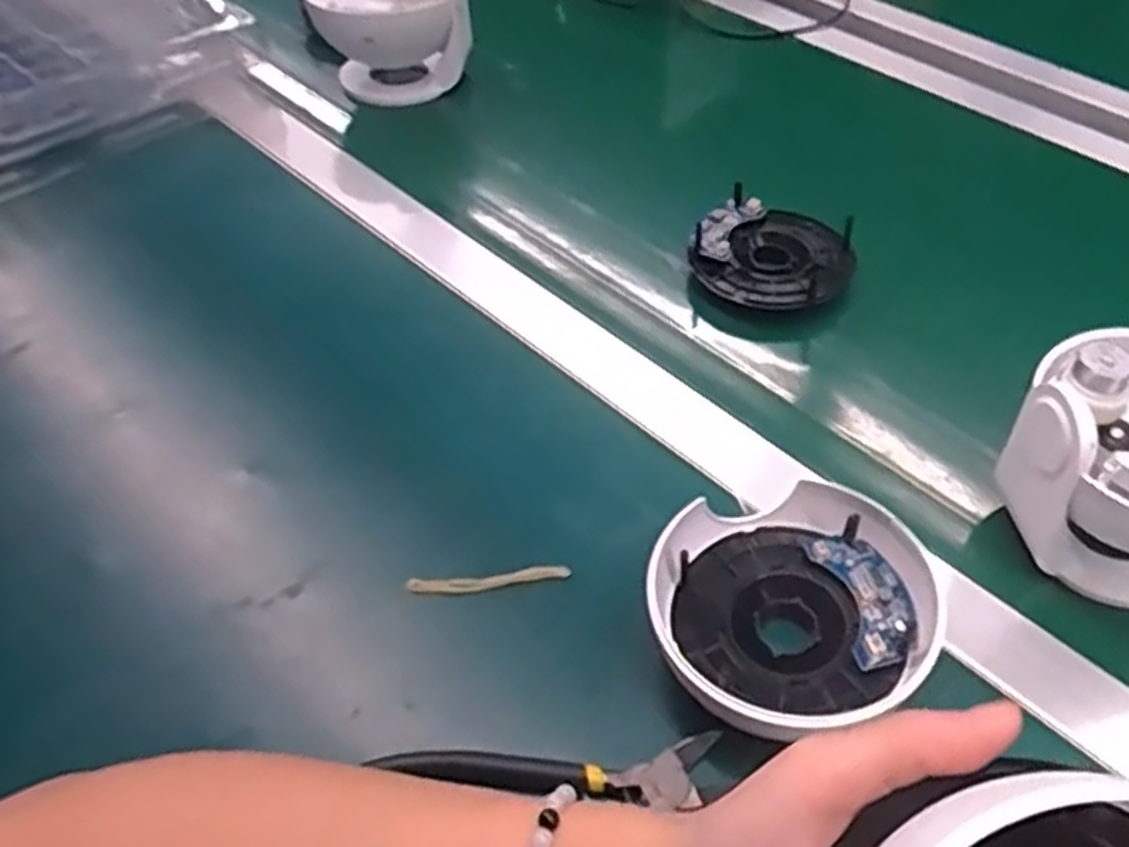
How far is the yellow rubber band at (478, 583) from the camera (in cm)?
42.2
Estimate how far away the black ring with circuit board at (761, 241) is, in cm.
58.6
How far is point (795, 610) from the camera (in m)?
0.372
